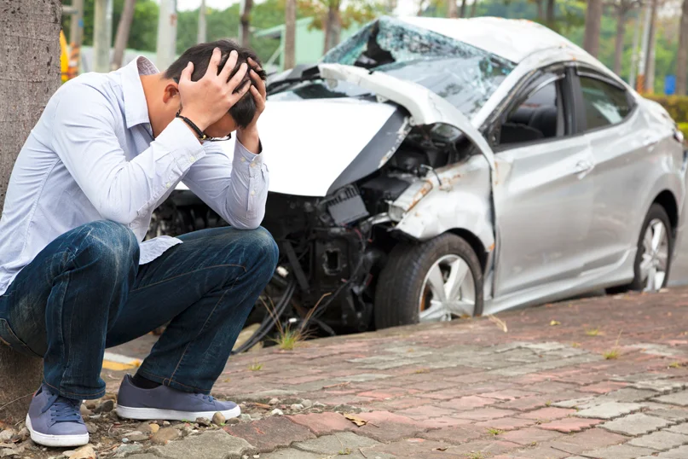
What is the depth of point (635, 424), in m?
6.146
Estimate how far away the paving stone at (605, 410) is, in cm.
646.5
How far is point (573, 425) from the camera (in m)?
6.089
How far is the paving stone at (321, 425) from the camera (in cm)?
563.5
